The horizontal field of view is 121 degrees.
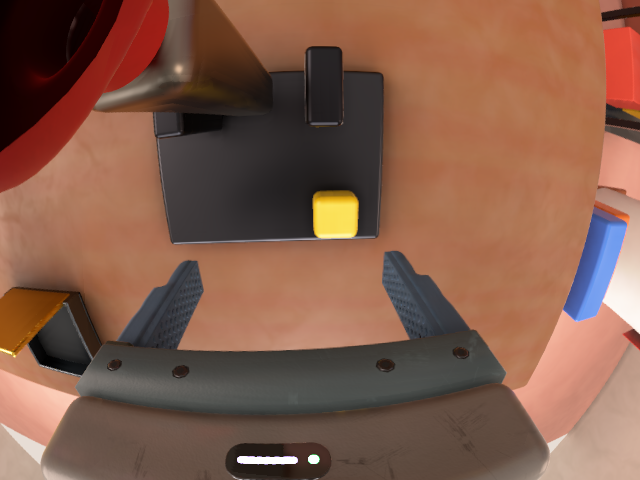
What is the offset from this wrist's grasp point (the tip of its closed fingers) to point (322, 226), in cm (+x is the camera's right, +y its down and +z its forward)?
(1.7, -2.6, 2.6)

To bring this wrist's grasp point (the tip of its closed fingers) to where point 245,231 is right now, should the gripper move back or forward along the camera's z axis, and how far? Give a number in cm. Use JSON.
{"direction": "forward", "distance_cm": 5.0}

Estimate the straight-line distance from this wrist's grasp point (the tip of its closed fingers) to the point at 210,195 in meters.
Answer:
0.087

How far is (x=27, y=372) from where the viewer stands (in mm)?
299

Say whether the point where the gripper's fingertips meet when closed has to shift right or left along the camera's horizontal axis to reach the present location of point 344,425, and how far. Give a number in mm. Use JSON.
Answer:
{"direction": "right", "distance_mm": 21}

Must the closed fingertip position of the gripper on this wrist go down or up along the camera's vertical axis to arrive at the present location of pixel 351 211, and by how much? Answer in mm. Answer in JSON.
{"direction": "up", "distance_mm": 35}

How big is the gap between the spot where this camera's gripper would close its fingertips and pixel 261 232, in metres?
0.061

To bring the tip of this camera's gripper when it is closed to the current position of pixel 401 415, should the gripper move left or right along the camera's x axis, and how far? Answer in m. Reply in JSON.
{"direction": "right", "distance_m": 0.032}

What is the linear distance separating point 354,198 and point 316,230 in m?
0.031

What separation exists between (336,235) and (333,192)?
2.8cm

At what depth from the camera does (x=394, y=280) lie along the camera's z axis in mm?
144

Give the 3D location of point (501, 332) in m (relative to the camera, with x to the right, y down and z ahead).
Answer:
(0.207, 0.105, 0.291)

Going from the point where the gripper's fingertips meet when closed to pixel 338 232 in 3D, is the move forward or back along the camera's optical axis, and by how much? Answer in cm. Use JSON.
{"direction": "forward", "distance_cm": 2.8}

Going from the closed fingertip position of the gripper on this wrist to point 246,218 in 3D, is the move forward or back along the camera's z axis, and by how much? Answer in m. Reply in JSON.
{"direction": "forward", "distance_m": 0.046}

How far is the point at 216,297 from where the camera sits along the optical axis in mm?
252

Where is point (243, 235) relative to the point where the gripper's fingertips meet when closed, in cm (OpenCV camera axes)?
(-3.9, -2.1, 5.1)

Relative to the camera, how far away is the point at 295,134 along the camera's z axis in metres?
0.189

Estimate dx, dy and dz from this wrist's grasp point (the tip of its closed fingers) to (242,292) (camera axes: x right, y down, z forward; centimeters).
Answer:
(-5.1, 2.8, 8.9)

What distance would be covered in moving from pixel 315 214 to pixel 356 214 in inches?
1.01

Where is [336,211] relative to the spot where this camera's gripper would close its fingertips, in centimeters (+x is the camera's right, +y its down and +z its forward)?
(2.6, -3.5, 2.3)
